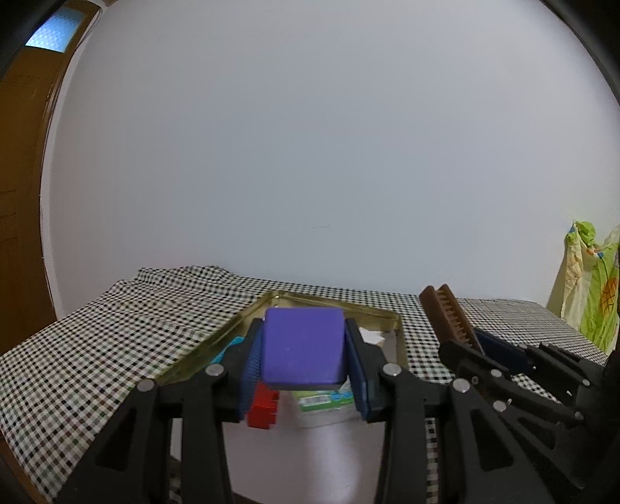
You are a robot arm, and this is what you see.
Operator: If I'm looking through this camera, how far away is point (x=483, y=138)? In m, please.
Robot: 0.389 metres
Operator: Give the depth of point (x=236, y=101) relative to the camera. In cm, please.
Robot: 44.3 centimetres
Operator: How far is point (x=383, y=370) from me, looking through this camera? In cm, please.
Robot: 7.4 centimetres
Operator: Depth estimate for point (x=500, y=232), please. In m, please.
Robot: 0.446 metres
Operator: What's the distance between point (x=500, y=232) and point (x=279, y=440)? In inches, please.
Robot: 25.2 inches
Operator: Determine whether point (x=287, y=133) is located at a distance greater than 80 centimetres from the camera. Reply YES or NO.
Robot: NO
